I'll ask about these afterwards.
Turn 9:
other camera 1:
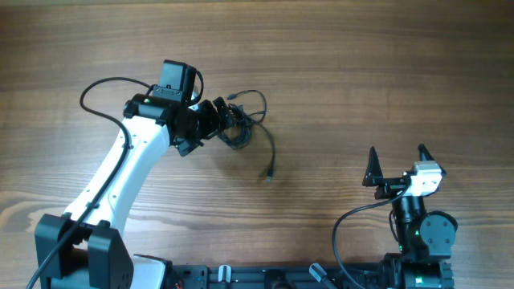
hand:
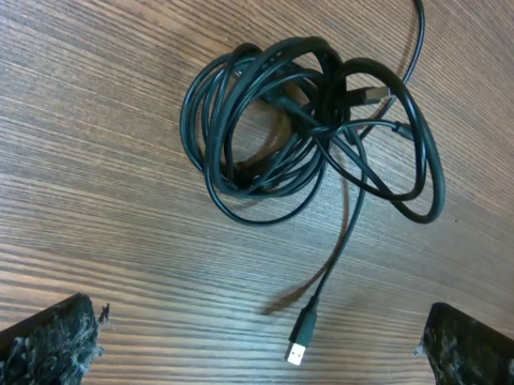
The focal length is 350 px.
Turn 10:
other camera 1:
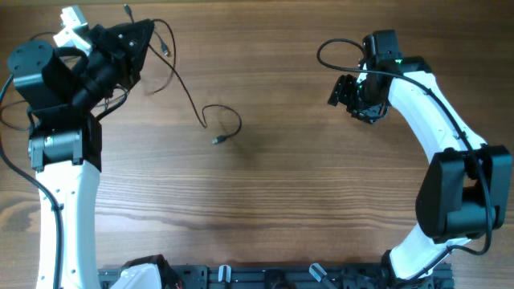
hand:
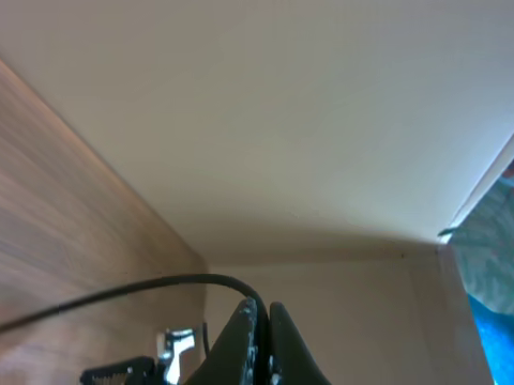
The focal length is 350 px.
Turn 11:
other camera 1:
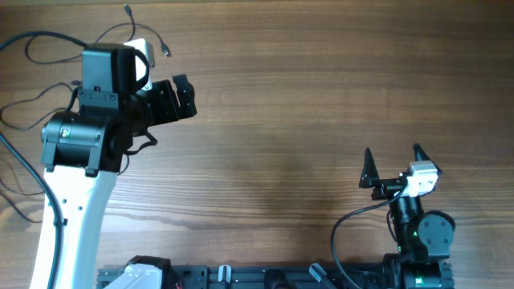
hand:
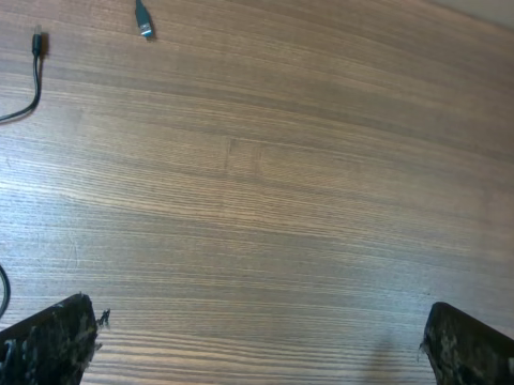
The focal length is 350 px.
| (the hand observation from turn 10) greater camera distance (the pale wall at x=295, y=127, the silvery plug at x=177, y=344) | the pale wall |
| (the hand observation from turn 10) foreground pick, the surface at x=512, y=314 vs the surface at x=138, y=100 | the surface at x=138, y=100 |
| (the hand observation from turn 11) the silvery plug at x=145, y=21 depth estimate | 0.404 m |
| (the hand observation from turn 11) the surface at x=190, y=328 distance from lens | 0.363 m |
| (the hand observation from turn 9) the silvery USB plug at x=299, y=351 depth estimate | 0.247 m |
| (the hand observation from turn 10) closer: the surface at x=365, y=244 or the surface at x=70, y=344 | the surface at x=70, y=344 |
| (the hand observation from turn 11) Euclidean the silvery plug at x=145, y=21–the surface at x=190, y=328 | 0.348 m |
